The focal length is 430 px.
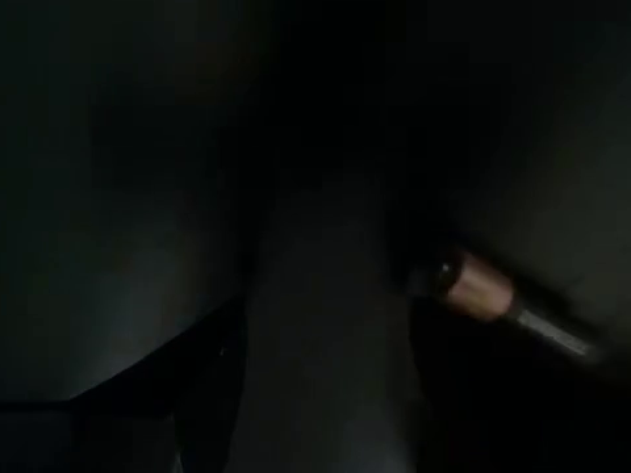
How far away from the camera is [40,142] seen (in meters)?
0.093

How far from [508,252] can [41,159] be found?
117mm

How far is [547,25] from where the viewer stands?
3.50 inches

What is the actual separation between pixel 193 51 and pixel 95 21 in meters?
0.020

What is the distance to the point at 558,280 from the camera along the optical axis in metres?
0.121

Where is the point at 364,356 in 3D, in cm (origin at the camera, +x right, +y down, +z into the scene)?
(1.5, 3.6, 13.1)

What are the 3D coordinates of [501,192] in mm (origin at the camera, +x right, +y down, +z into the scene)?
(44, -11, 107)

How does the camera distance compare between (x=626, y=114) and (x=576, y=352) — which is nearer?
(x=626, y=114)

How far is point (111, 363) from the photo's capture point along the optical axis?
0.420 ft

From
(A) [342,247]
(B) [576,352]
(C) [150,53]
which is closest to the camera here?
(C) [150,53]

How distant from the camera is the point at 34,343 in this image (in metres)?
0.123

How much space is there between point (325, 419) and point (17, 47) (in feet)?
0.441

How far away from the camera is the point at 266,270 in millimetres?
114

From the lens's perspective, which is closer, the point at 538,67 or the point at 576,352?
the point at 538,67

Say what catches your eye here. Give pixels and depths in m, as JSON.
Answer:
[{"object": "battery", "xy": [487, 296], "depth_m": 0.112}]

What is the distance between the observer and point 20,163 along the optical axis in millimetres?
95

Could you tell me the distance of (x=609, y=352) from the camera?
0.444 ft

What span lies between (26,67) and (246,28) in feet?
0.155
